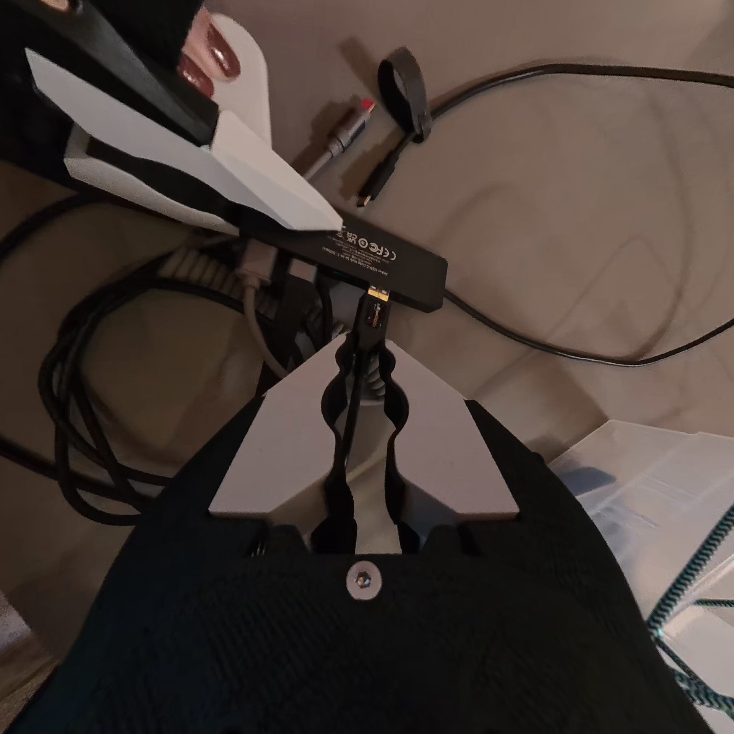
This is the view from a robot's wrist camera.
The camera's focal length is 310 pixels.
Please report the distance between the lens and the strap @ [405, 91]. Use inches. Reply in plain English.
The depth of the strap @ [405, 91] is 6.3 in.

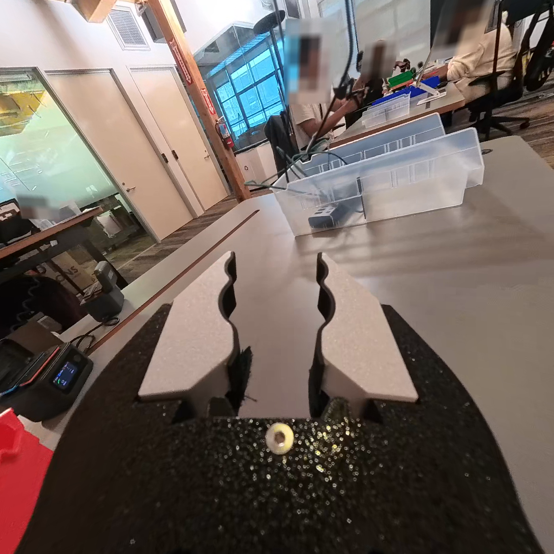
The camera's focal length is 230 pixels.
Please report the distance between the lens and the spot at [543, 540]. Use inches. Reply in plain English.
The depth of the spot at [543, 540] is 4.0 in.

